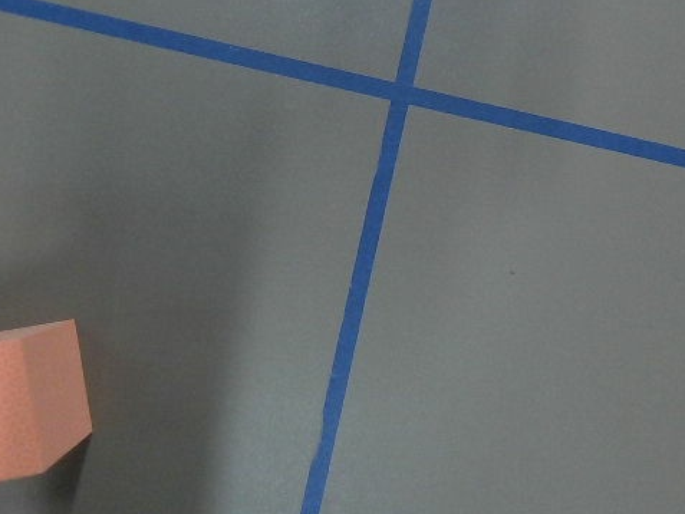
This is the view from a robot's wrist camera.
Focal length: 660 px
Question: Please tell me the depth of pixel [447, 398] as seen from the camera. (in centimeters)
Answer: 36.6 centimeters.

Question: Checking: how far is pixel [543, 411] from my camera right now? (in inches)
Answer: 14.5 inches.

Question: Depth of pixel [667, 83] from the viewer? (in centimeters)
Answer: 36.2 centimeters.

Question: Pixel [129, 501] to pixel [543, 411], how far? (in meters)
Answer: 0.229 meters.

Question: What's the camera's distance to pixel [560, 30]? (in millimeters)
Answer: 358 millimeters.

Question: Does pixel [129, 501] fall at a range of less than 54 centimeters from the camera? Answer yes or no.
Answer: Yes.

